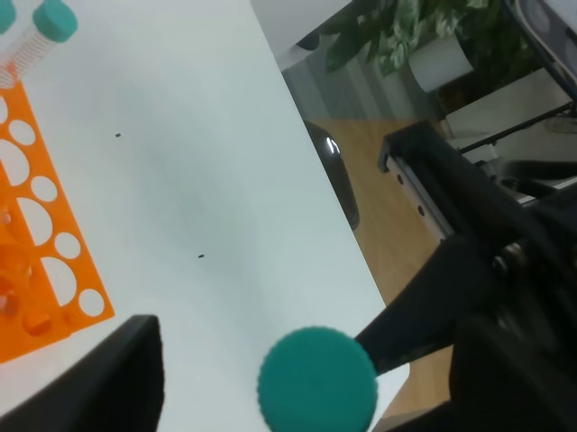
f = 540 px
The gap between the jaw tips and the teal cap at [317, 378] is about 26 mm.
